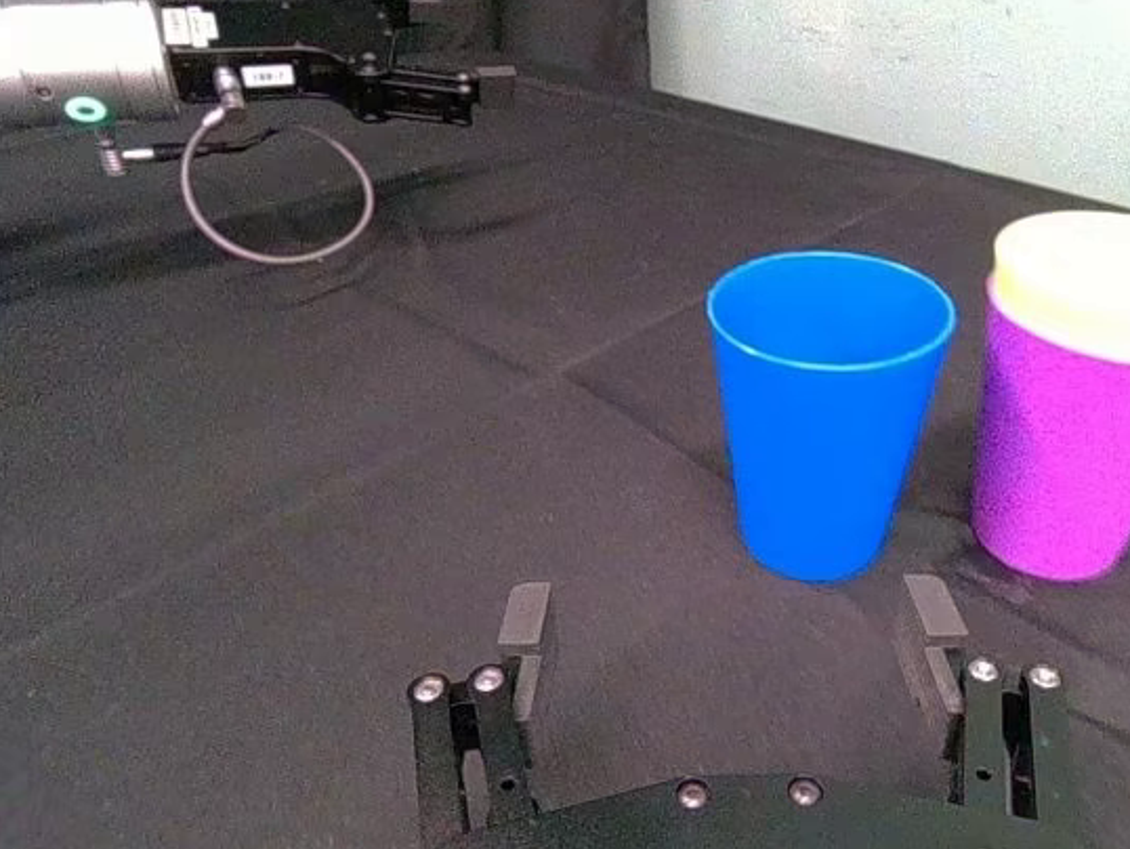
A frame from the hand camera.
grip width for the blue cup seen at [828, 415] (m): 0.06
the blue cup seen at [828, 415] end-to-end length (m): 0.09
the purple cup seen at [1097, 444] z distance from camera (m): 0.21
